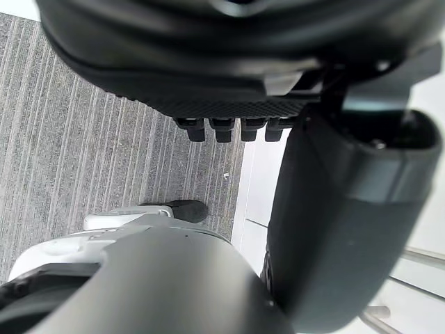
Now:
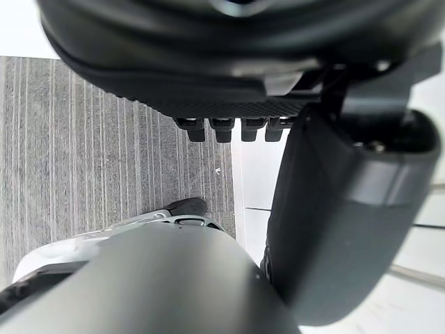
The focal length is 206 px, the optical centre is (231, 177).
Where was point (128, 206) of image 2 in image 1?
[132, 193]
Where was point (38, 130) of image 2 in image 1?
[59, 101]
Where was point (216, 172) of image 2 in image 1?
[224, 176]
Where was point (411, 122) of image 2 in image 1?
on the gripper
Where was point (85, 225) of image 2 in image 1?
[86, 203]
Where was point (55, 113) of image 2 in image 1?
[79, 88]
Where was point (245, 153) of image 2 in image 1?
[257, 164]
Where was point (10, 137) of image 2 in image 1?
[29, 102]
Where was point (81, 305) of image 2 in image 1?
out of view
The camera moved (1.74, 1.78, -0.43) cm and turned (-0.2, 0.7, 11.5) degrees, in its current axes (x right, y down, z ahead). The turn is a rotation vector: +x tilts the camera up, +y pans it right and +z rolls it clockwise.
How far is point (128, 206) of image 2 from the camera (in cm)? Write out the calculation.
Same point in image 1: (132, 193)
Lens distortion: small
Without the rotation = (132, 193) rotated by (0.2, -0.7, -11.5) degrees = (134, 212)
Shift in x = 134 - 128 = 6 px, too small to triangulate
Depth: about 59.6 cm
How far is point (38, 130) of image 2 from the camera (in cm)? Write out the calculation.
Same point in image 1: (59, 101)
Lens distortion: small
Without the rotation = (59, 101) rotated by (0.2, -0.7, -11.5) degrees = (43, 136)
Shift in y = 136 - 130 = 6 px, too small to triangulate
Depth: about 55.1 cm
